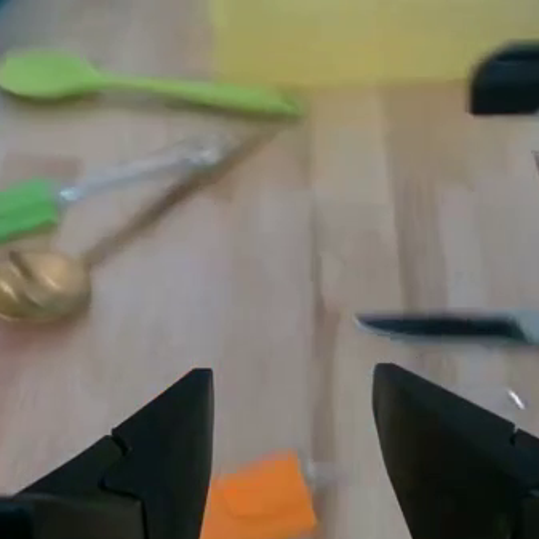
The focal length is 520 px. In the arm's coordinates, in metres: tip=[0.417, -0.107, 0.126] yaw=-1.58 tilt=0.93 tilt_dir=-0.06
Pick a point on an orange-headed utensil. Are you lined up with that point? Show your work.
Orange-headed utensil: pixel (261, 499)
Going straight down, the gripper lands at: (245, 505)
Offset right in the picture ≈ 0.007 m
Offset up in the picture ≈ 0.002 m
Picture right, in the arm's axes = (cos(yaw), sin(yaw)) = (cos(-1.58), sin(-1.58)) = (-0.009, -1.000)
Picture up, in the arm's axes = (-sin(yaw), cos(yaw)) = (1.000, -0.009)
Move = offset right × picture right + offset up × picture up = 0.007 × (-0.009, -1.000) + 0.002 × (1.000, -0.009) = (0.002, -0.007) m
Goal = tip + move = (0.417, -0.107) + (0.002, -0.007) = (0.419, -0.114) m
Length of the move = √(0.002² + (-0.007)²) = 0.007 m
Lined up (within 0.02 m)? 0.007 < 0.02, so yes
